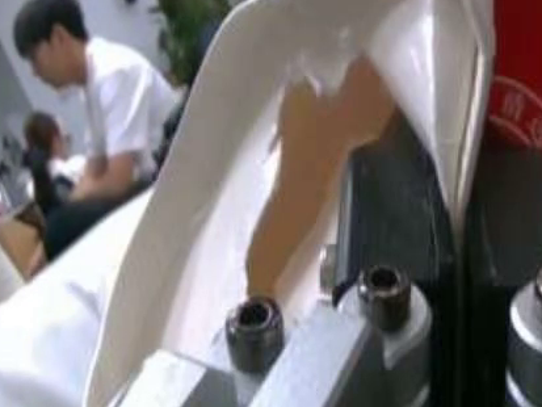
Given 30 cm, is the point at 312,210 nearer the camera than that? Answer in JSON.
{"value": true}
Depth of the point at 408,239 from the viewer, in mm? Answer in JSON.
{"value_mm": 106}
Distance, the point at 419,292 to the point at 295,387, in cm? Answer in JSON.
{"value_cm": 2.8}
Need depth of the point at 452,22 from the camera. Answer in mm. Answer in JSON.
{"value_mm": 122}
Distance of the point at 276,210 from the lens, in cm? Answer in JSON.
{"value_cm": 15.1}
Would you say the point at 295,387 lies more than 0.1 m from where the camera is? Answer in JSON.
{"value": false}
